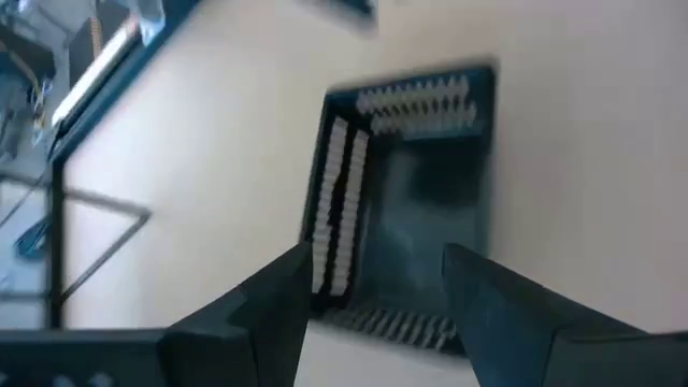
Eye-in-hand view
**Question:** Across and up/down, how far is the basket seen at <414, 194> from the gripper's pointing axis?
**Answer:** 3.8 centimetres right; 2.9 centimetres down

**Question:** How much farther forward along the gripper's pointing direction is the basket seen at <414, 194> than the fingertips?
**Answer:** 14.2 centimetres

